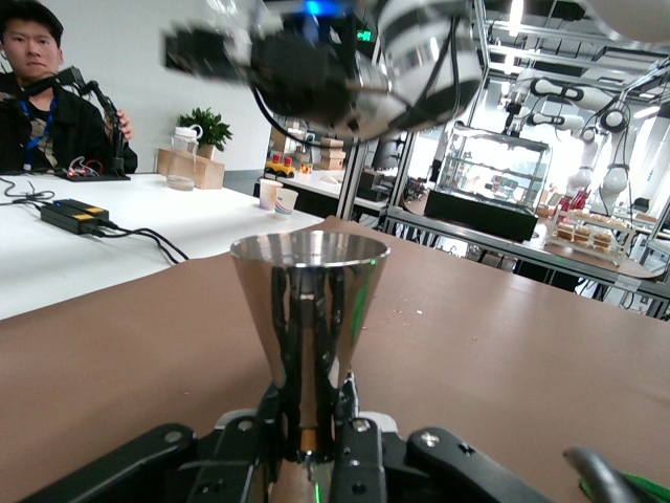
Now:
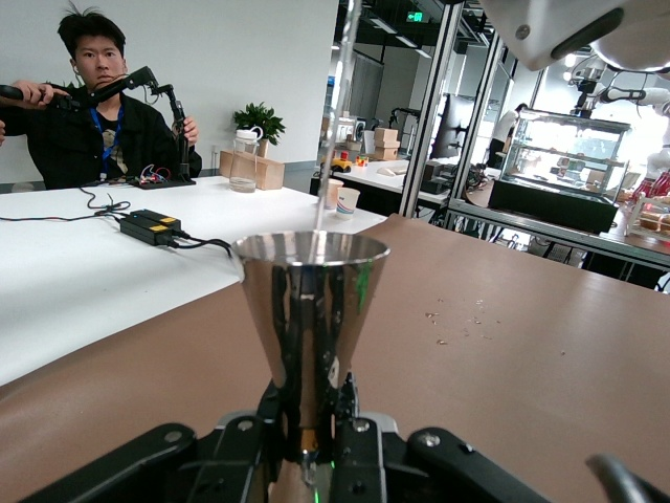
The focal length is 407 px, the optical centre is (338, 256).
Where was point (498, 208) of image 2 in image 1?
[433, 216]
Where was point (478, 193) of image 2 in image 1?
[417, 202]
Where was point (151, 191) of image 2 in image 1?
[80, 183]
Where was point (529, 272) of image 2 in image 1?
[453, 271]
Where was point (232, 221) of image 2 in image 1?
[166, 215]
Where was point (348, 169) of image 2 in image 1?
[291, 174]
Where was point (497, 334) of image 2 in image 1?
[416, 322]
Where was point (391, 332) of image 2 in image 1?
hidden
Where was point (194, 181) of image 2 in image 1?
[128, 177]
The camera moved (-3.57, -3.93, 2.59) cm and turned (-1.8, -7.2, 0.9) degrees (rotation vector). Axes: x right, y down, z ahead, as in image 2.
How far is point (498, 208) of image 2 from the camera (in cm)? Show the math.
Match in image 1: (433, 216)
Lens distortion: small
Corrected for the turn = (433, 216) rotated by (1.8, 7.2, -0.9) degrees = (489, 199)
Shift in x = 489 − 498 = -9 px, too small to triangulate
Depth ≈ 176.8 cm
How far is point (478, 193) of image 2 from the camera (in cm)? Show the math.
Match in image 1: (417, 202)
Lens distortion: small
Corrected for the turn = (417, 202) rotated by (1.8, 7.2, -0.9) degrees = (471, 185)
Shift in y = 185 − 193 = -8 px, too small to triangulate
Depth ≈ 208.1 cm
